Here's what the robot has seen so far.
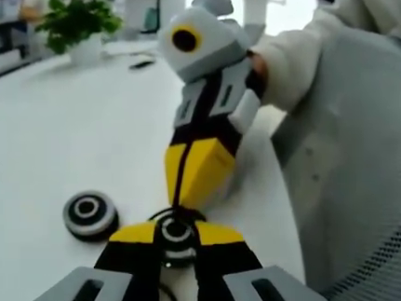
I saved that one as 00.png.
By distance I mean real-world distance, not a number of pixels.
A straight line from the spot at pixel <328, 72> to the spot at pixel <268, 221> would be 7.7 inches long.
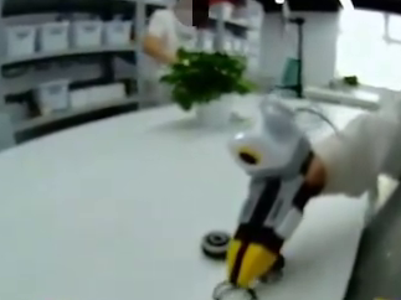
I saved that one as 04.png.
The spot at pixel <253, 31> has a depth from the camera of 171.8 inches.
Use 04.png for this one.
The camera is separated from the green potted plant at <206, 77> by 36.1 inches.
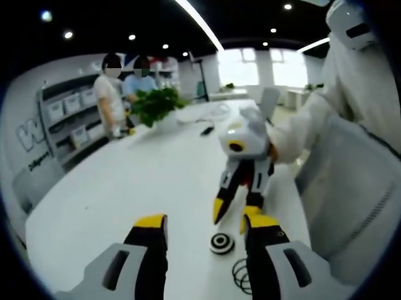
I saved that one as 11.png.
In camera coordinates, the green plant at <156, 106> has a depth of 26.8 inches.
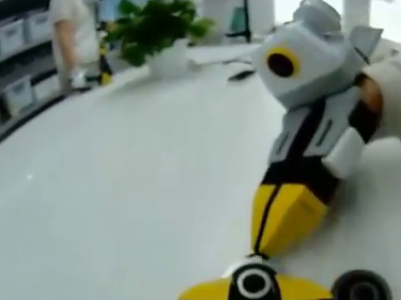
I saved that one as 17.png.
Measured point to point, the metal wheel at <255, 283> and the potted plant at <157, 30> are 27.6 inches apart.
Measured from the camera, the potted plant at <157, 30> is 24.7 inches away.
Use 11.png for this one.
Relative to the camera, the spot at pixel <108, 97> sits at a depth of 36.8 inches.
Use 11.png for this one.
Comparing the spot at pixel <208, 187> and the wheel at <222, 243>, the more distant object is the spot at pixel <208, 187>.
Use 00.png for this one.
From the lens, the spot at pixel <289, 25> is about 156.7 inches away.
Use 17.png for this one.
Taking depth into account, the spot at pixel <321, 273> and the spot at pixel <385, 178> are 5.6 inches apart.
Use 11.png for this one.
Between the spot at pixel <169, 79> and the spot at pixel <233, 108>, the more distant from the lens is the spot at pixel <169, 79>.
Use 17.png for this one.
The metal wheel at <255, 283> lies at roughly 4.3 inches from the camera.
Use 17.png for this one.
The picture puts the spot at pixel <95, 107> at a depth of 24.2 inches.
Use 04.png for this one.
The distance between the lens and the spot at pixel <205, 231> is 14.5 inches.
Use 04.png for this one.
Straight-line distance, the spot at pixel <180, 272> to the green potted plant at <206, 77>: 29.4 inches.
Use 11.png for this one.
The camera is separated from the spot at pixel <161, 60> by 126.7 inches.
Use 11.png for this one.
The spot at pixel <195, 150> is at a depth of 20.9 inches.
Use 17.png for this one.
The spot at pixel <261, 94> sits 17.8 inches from the camera.
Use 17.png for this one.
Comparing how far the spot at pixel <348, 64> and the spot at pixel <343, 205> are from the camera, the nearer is the spot at pixel <348, 64>.
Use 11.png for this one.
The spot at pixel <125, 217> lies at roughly 10.1 inches from the camera.
